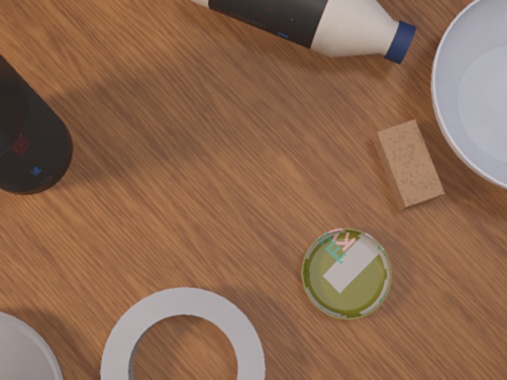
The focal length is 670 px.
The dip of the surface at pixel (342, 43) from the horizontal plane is 64 degrees.
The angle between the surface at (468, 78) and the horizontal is 1 degree.
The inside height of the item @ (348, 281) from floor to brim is 9 millimetres.
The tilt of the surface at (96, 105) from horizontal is 0 degrees.
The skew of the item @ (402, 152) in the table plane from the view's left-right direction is 71 degrees.
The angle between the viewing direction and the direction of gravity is 10 degrees.
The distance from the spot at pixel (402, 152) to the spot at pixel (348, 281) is 104 millimetres.
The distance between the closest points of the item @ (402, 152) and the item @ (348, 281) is 31 millimetres.
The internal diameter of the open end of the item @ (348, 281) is 64 millimetres.
